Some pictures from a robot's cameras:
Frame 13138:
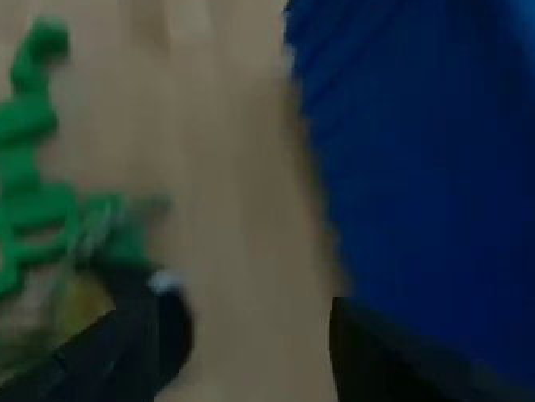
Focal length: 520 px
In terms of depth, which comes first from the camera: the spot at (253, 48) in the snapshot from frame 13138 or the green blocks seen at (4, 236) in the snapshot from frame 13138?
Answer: the green blocks seen at (4, 236) in the snapshot from frame 13138
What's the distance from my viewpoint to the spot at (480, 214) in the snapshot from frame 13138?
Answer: ~277 mm
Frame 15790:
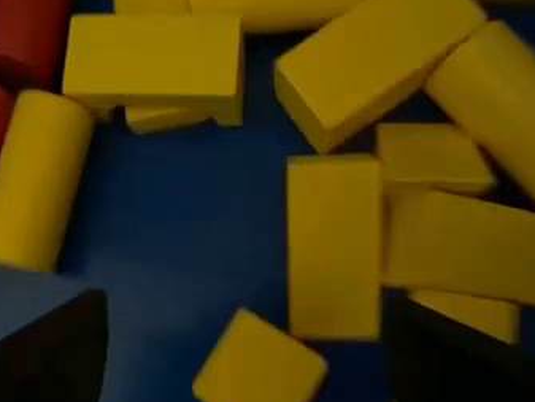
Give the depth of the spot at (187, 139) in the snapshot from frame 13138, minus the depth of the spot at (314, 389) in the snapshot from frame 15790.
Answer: 307 mm
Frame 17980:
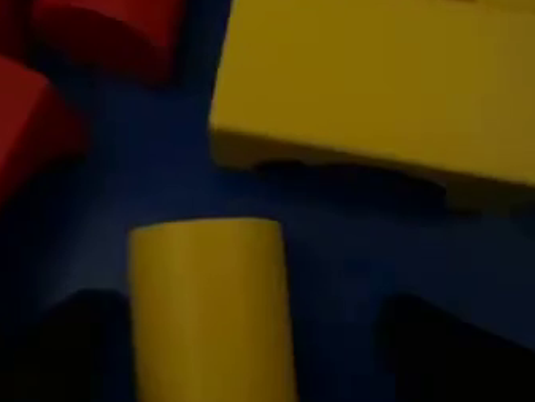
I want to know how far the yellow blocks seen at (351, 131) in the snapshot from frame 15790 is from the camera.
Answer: ~183 mm
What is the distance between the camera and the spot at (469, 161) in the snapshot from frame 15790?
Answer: ~178 mm
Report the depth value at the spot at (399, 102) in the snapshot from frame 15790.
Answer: ~186 mm
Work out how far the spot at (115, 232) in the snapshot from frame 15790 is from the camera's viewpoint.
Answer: ~192 mm
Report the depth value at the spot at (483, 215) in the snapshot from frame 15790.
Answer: ~173 mm
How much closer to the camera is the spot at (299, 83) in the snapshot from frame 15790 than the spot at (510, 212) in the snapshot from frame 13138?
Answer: 89 mm
